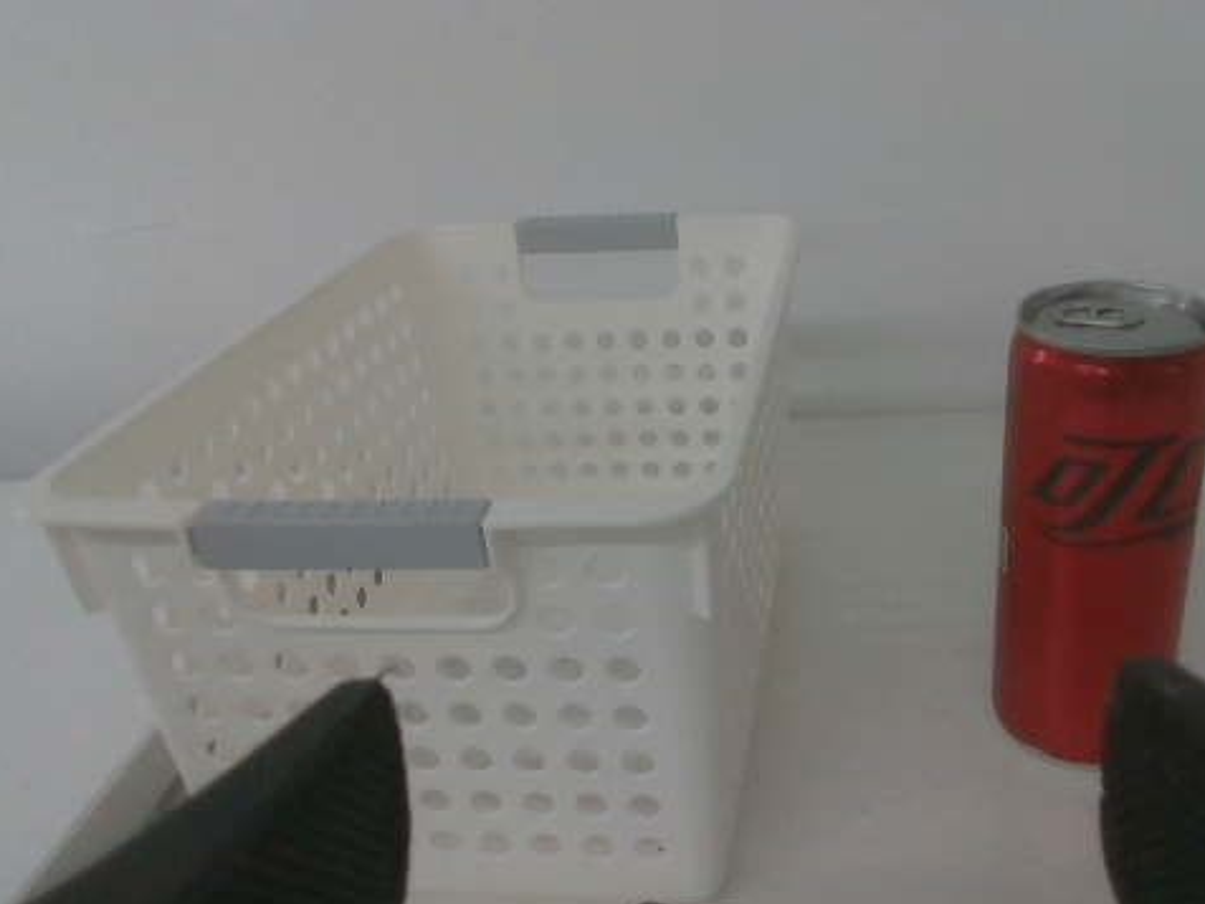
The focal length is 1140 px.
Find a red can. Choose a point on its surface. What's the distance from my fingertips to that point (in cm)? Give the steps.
Where the fingertips would meet: pixel (767, 737), depth ≈ 11.9 cm
Red can: pixel (1115, 350), depth ≈ 30.2 cm
Forward = object depth − fingertip depth = 30.2 − 11.9 = 18.3 cm
Right of the fingertips ≈ 9.7 cm
Down from the fingertips ≈ -5.8 cm
Total distance = √(forward² + right² + down²) = √(18.3² + 9.7² + (-5.8)²) = 21.5 cm
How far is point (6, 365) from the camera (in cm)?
67.1
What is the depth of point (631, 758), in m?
0.31
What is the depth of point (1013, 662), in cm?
36.5
